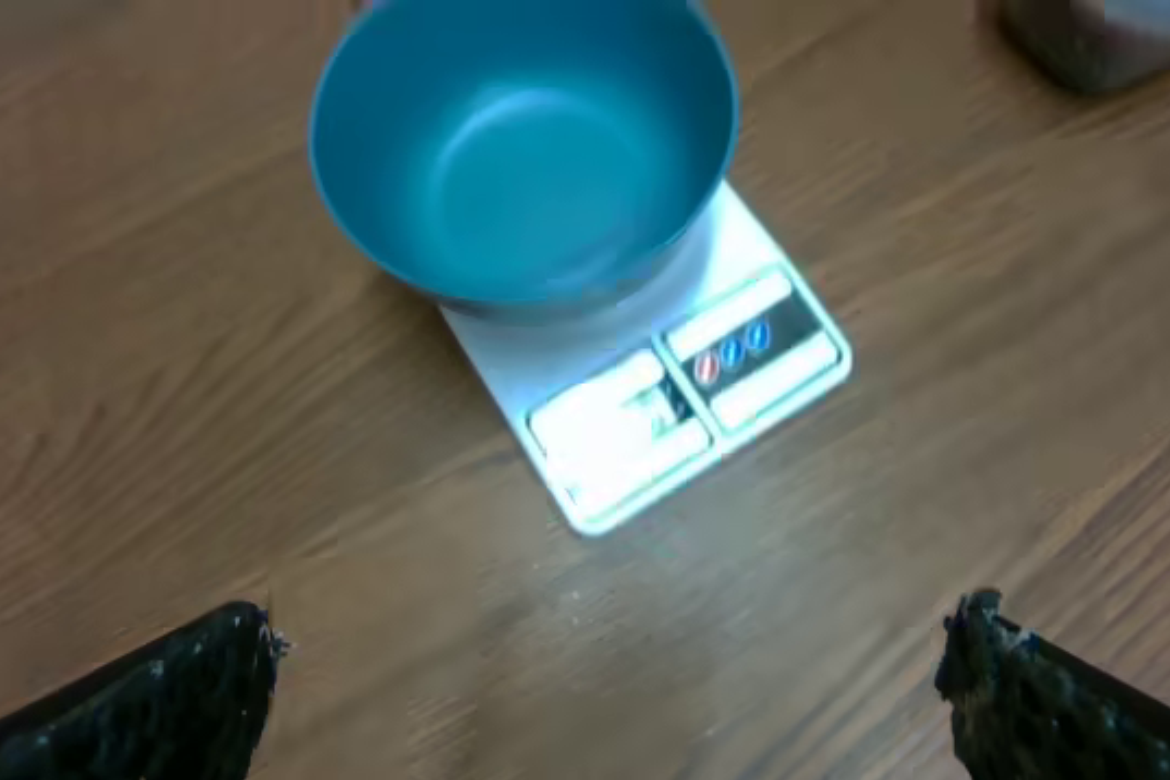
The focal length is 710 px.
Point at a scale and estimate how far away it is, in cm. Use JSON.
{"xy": [639, 391], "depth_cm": 32.3}
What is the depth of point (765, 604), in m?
0.311
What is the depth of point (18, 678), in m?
0.313
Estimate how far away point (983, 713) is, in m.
0.088
